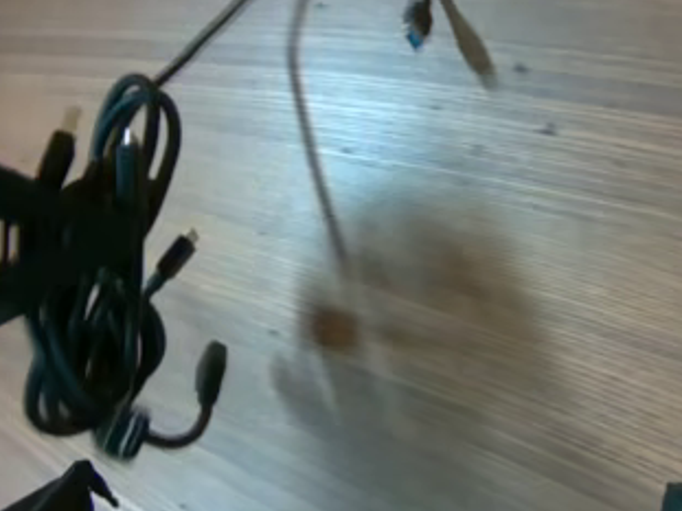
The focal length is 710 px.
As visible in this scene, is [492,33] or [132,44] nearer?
[492,33]

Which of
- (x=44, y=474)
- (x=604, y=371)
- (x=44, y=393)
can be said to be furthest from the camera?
(x=44, y=474)

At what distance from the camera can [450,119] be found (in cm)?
35.9

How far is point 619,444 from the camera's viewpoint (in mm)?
297

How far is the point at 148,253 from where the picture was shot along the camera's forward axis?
18.18 inches

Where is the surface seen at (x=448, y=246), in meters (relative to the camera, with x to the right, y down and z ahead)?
(0.054, -0.004, 0.351)

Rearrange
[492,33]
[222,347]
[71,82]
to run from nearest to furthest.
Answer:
[492,33], [222,347], [71,82]

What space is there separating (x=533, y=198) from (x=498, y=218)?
0.76 inches

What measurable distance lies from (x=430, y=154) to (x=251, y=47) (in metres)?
0.15

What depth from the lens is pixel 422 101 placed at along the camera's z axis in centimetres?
36.9

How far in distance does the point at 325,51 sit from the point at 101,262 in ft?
0.71

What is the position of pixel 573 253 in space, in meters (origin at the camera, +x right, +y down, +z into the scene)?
(0.106, -0.001, 0.318)

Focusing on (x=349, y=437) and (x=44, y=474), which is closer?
(x=349, y=437)

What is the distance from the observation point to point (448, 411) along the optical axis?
0.34 m

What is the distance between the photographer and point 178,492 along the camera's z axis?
1.388 feet

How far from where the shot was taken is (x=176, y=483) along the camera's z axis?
42.5cm

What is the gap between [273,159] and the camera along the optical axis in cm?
41.7

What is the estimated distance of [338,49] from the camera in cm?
40.2

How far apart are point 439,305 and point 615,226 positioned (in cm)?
9.1

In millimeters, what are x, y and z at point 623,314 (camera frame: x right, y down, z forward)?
(124, 26, 303)

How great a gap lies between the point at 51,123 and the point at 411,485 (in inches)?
14.58

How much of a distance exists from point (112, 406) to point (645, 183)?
0.780 feet

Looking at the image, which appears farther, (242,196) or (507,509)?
(242,196)
